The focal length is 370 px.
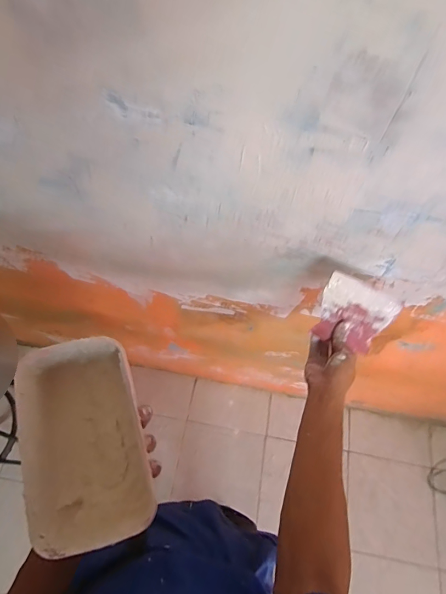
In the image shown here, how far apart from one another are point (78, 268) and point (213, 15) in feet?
1.924

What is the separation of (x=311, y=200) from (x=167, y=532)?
0.460 meters

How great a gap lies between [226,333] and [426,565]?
1.033 m

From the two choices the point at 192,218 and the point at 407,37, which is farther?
the point at 192,218

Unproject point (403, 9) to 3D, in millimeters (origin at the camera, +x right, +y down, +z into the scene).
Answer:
(141, -226, 289)

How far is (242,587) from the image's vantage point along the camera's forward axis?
412 millimetres

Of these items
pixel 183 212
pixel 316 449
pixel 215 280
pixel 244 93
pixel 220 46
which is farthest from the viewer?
pixel 215 280

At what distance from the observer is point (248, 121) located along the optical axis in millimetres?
401

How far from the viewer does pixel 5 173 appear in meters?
0.557

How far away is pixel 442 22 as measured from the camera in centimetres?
29.1

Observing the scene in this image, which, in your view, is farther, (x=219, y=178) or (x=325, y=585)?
(x=219, y=178)

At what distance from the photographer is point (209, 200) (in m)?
0.522

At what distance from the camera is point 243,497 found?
1.274m

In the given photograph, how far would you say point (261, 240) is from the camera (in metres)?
0.586

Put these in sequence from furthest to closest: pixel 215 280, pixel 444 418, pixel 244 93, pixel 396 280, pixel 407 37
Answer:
pixel 444 418
pixel 215 280
pixel 396 280
pixel 244 93
pixel 407 37

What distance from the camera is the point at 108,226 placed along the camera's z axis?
619mm

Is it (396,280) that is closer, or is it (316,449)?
(316,449)

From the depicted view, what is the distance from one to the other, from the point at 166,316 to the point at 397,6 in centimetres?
76.8

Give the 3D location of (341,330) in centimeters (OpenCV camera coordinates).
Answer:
(18.1, 5.1, 57.2)

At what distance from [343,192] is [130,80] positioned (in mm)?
274

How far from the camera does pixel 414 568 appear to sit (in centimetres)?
120.8

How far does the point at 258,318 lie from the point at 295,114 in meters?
0.520

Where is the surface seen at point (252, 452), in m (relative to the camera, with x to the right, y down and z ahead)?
(0.104, 0.558, 1.342)
